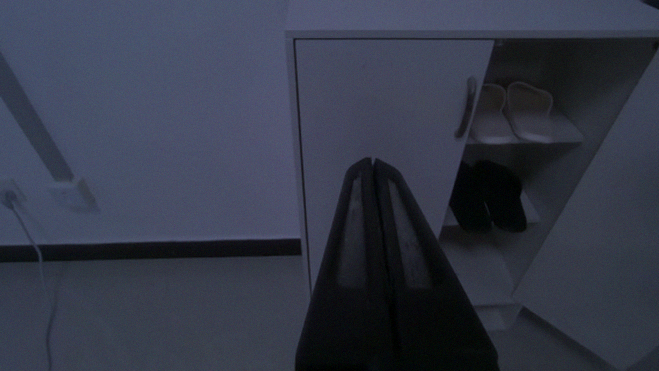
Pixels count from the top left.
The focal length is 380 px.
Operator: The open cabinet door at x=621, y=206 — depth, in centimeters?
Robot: 68.1 cm
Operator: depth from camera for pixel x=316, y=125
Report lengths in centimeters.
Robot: 56.7 cm
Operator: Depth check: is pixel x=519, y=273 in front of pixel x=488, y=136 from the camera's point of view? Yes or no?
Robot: No
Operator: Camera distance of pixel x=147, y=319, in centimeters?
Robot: 109.2 cm
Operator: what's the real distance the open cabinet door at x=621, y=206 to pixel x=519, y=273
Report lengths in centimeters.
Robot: 34.5 cm
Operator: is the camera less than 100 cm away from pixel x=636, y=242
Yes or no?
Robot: Yes
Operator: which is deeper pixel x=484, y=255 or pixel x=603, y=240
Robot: Pixel x=484, y=255
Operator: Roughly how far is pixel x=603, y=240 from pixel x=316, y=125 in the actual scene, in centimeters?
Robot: 61.7 cm
